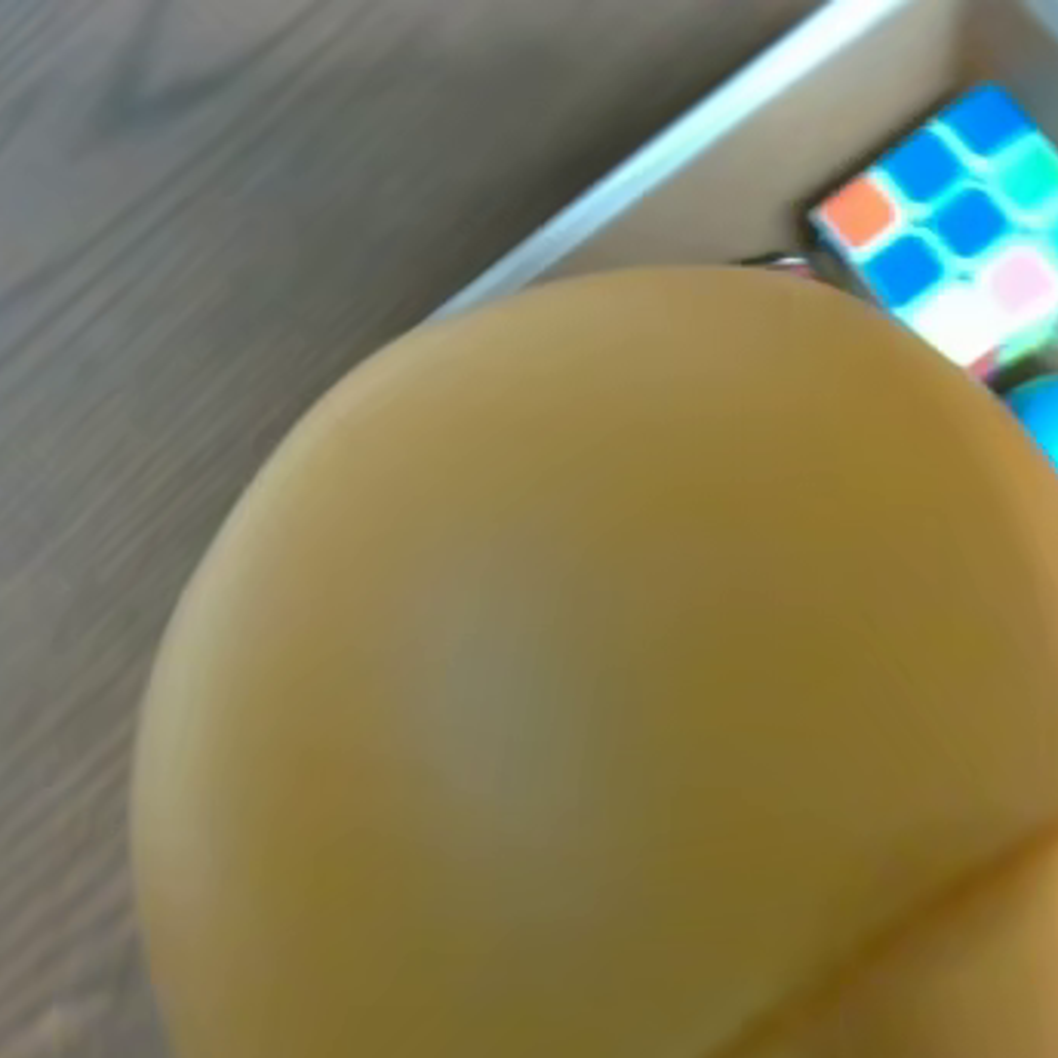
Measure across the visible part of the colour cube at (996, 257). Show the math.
Real size ≈ 6.1 cm
Edge pixels: (895, 144), (1057, 325)
Size in the image = √((1057 - 895)² + (325 - 144)²) = 243 px
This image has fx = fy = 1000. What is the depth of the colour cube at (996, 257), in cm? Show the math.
Distance = focal length · real size / size in the image = 1000 · 6.1 / 243 = 25.1 cm
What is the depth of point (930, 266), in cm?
24.5
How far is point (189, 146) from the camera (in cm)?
36.7
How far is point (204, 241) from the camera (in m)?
0.361
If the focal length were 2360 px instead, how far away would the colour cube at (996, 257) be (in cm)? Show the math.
Distance = focal length · real size / size in the image = 2360 · 6.1 / 243 = 59.2 cm
